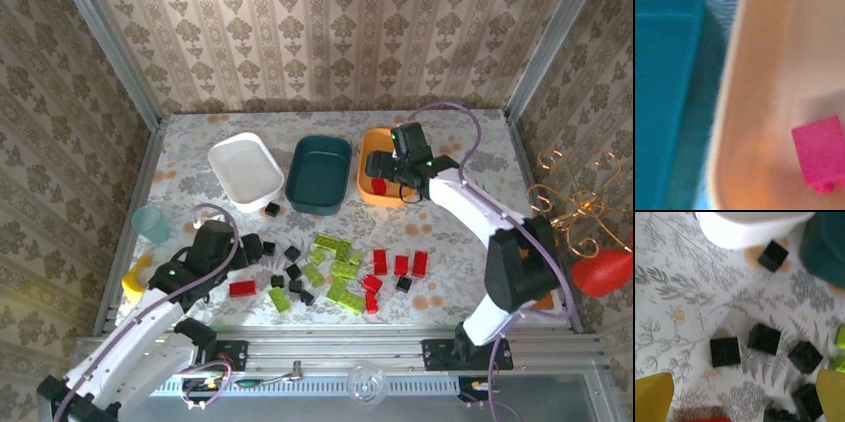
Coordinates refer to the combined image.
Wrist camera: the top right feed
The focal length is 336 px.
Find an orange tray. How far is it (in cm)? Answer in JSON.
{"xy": [748, 65], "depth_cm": 22.1}
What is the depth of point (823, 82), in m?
0.251
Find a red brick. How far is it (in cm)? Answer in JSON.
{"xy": [824, 154], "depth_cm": 20.7}
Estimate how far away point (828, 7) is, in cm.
26.3
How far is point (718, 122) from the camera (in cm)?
19.8
